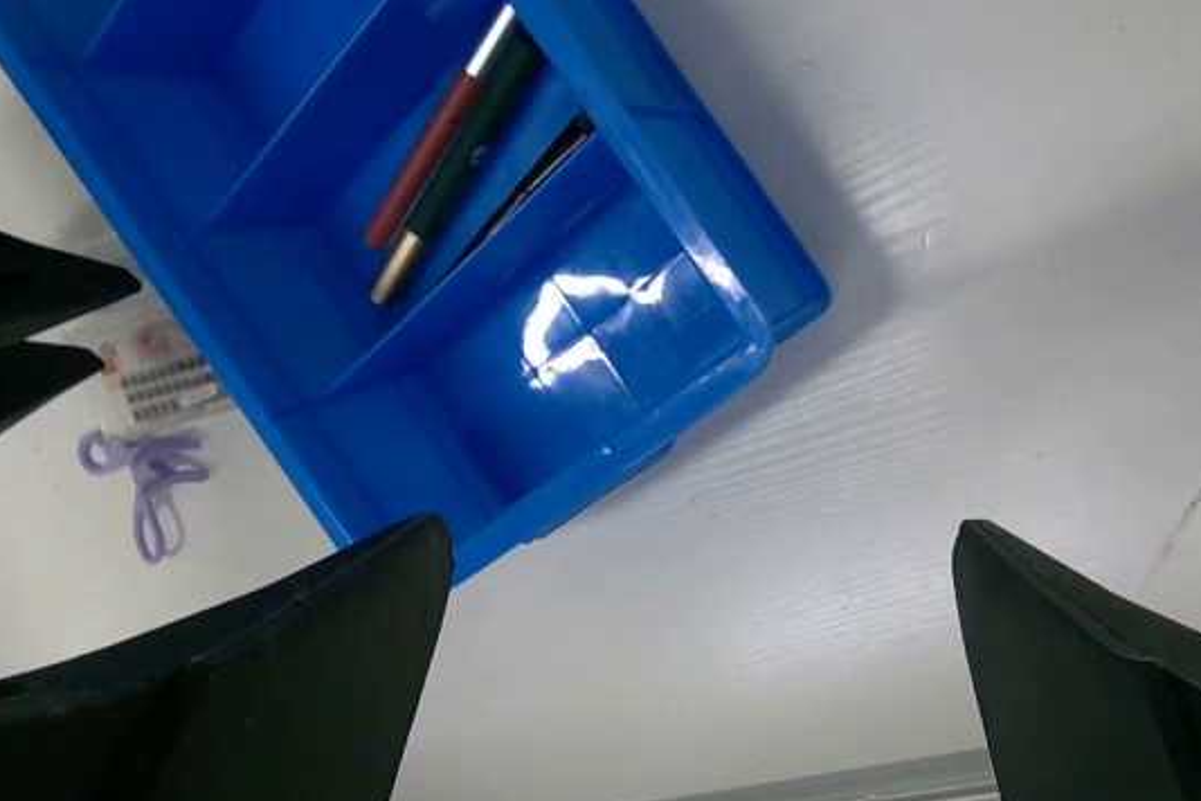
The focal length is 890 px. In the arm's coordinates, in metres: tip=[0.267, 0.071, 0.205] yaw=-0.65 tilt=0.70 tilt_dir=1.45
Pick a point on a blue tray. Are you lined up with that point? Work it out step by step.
Blue tray: pixel (235, 102)
Where the gripper would land if lowered straight down: (925, 341)
Gap right in the picture ≈ -0.311 m
Gap up in the picture ≈ 0.089 m
Picture right, in the arm's axes = (cos(yaw), sin(yaw)) = (cos(-0.65), sin(-0.65)) = (0.796, -0.605)
Picture up, in the arm's axes = (-sin(yaw), cos(yaw)) = (0.605, 0.796)
Move = gap right × picture right + gap up × picture up = -0.311 × (0.796, -0.605) + 0.089 × (0.605, 0.796) = (-0.194, 0.259) m
Goal = tip + move = (0.267, 0.071) + (-0.194, 0.259) = (0.073, 0.330) m
Distance to move = √((-0.194)² + 0.259²) = 0.324 m
Lined up (within 0.02 m)? 0.324 ≥ 0.02, so no
